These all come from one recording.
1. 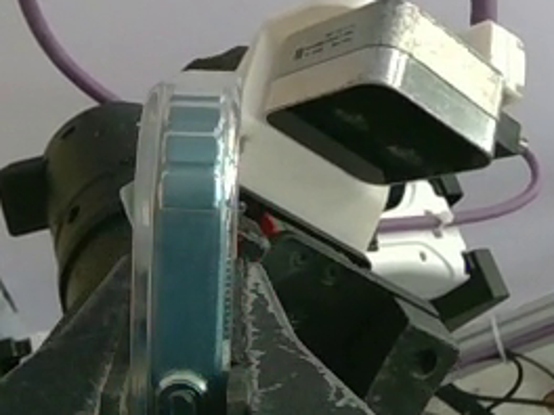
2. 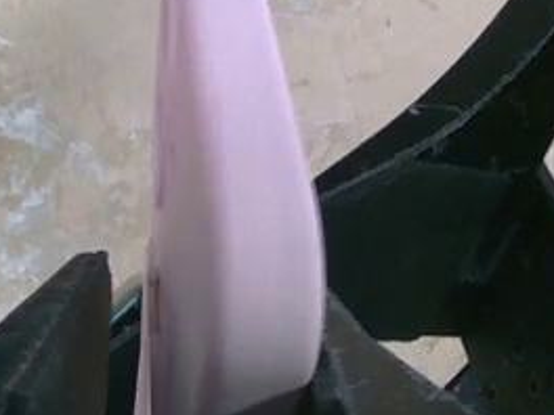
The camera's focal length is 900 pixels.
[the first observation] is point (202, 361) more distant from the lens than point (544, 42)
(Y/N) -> N
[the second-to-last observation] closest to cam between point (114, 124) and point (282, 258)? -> point (282, 258)
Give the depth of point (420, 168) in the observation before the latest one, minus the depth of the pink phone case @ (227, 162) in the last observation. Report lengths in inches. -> 5.1
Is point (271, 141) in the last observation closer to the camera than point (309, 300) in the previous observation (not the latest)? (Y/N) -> Y
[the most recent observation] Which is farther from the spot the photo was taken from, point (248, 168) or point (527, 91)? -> point (527, 91)
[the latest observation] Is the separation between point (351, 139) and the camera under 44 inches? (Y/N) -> Y
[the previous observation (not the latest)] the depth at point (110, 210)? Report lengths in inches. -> 10.3
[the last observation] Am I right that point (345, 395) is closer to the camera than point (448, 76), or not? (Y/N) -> Y
